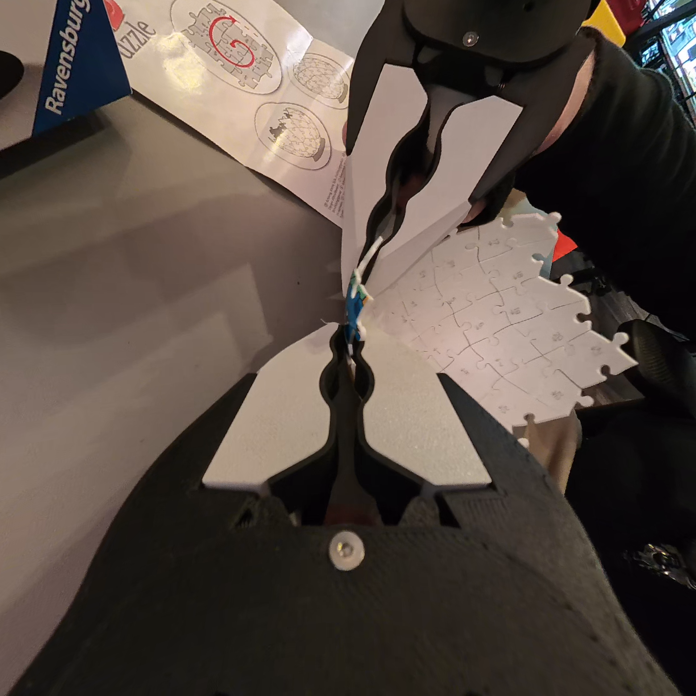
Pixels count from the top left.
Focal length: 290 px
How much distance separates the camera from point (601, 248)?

Approximately 26.4cm

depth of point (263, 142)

Approximately 17.6cm

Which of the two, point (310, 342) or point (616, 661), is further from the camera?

Point (310, 342)

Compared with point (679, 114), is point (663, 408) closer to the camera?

Nope

